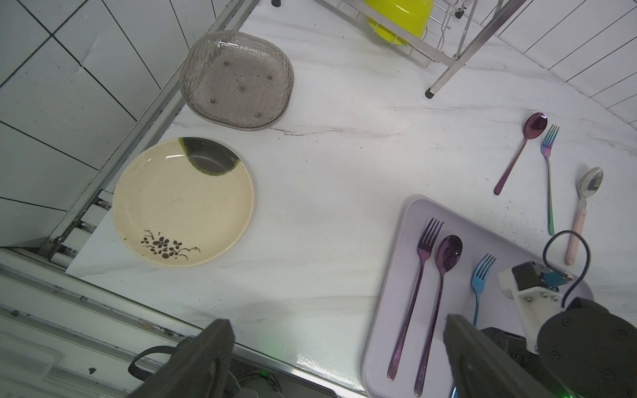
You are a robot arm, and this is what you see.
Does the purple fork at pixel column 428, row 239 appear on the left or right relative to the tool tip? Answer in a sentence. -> The side of the gripper that the purple fork at pixel column 428, row 239 is on is the right.
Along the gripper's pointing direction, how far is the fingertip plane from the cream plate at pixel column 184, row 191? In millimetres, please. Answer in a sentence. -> The axial distance from the jaws to the cream plate is 192 mm.
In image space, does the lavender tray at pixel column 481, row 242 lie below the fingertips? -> Nope.
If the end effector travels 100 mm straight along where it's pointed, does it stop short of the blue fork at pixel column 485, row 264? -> Yep
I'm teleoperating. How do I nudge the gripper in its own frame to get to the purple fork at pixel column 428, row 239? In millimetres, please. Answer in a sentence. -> Using the gripper's own axes, the move from the fingertips to the purple fork at pixel column 428, row 239 is 159 mm right, 119 mm down and 217 mm forward.
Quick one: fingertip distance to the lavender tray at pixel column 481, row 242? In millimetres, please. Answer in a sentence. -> The lavender tray lies roughly 379 mm from the fingertips.
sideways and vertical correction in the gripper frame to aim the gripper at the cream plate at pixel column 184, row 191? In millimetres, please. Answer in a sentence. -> Aligning the claw with the cream plate at pixel column 184, row 191 in the gripper frame takes 177 mm left and 31 mm down.
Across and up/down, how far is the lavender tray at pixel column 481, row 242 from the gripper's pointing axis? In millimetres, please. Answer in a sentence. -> The in-plane displacement from the gripper axis to the lavender tray at pixel column 481, row 242 amounts to 260 mm right and 140 mm down.
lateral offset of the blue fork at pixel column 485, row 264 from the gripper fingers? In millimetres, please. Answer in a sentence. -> The lateral offset of the blue fork at pixel column 485, row 264 from the gripper fingertips is 260 mm right.
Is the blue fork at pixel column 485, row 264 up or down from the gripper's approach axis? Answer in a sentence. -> For pointing at the blue fork at pixel column 485, row 264, the required vertical shift in the end effector's frame is down.
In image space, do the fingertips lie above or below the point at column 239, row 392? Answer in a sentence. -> In the shot, the fingertips are above the point at column 239, row 392.
